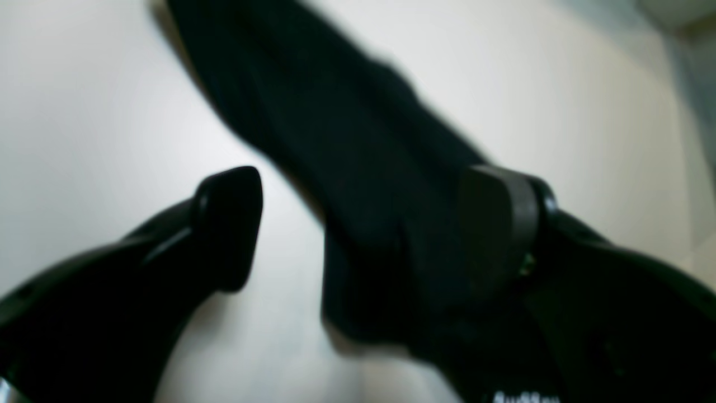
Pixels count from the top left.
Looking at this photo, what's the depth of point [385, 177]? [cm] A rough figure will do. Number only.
22

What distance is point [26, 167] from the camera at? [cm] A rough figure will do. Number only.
14

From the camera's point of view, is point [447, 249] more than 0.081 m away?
yes

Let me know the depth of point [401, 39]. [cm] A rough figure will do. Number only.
24

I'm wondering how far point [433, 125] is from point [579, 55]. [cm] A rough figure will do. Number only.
26

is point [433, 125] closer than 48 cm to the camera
yes

